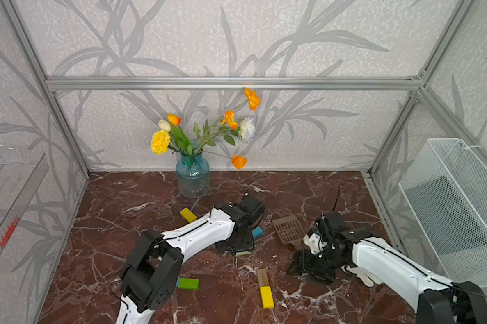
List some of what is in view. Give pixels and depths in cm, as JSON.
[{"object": "blue glass vase", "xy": [193, 172], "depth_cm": 105.9}, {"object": "brown slotted wooden tray", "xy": [290, 231], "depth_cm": 105.2}, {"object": "artificial flower bouquet", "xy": [167, 137], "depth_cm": 92.4}]
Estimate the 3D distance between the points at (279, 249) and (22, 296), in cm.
79.5
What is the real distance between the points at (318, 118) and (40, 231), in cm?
102.3
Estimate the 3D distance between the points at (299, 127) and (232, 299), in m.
0.66
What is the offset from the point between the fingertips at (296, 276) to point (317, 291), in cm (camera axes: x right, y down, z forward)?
7.5, 5.5, 3.6
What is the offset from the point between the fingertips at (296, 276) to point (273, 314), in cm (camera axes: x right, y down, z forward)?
-6.5, 10.9, -0.5
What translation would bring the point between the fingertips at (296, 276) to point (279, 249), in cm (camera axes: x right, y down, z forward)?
-2.1, -5.6, 13.4
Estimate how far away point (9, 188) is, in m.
0.76
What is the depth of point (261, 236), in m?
1.04
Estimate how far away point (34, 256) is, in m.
0.94
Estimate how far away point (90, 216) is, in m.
1.09
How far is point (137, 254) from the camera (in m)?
0.56
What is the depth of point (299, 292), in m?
0.91
